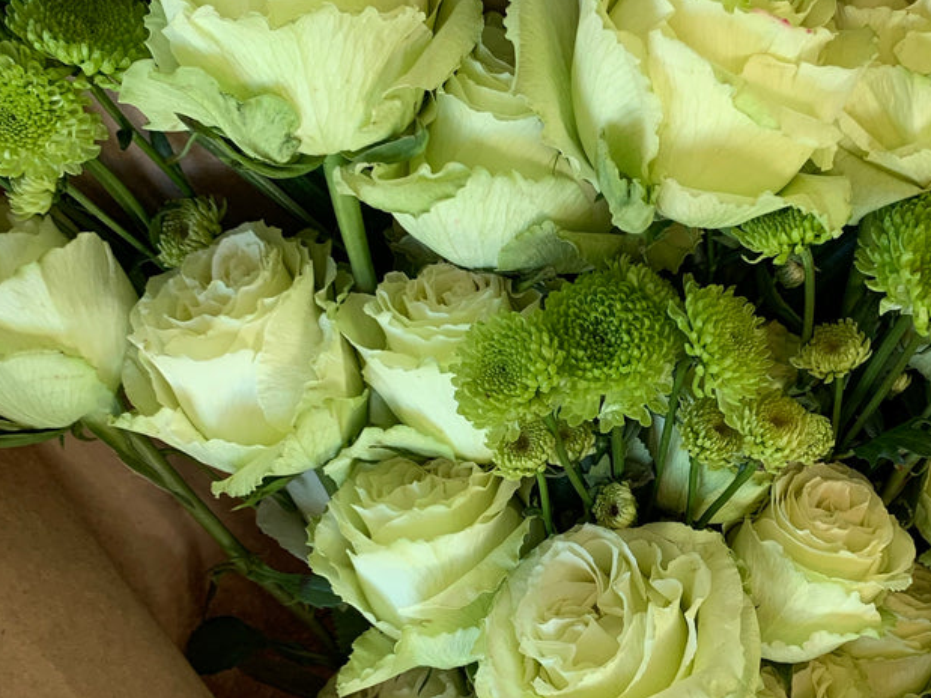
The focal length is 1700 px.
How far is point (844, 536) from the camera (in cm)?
36.1
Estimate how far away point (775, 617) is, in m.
0.37
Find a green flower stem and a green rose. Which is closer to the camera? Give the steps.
Green flower stem: pixel (203, 516), depth ≈ 41.3 cm
Green rose: pixel (294, 17), depth ≈ 30.2 cm
Compare the depths: 30.2 < 41.3
Answer: green rose
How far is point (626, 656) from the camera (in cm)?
34.0
